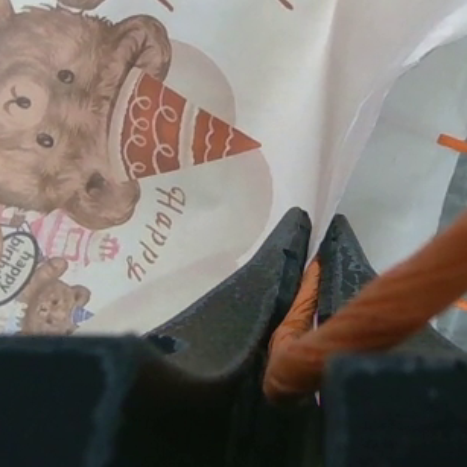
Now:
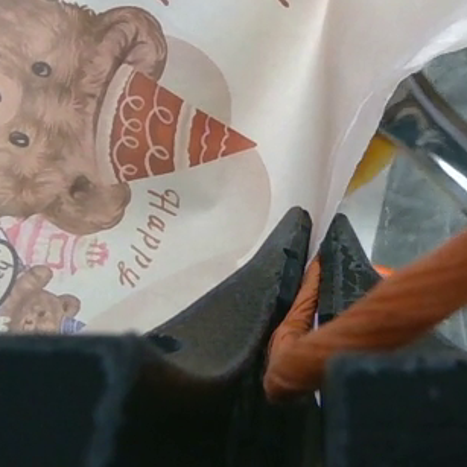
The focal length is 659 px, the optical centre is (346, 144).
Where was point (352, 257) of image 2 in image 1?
on the gripper
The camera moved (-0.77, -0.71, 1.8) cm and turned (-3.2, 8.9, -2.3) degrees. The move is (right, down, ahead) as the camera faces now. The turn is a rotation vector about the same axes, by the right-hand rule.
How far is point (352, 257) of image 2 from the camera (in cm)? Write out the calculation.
Same point in image 1: it moves with the camera, so can't triangulate
Estimated depth ≈ 11.1 cm
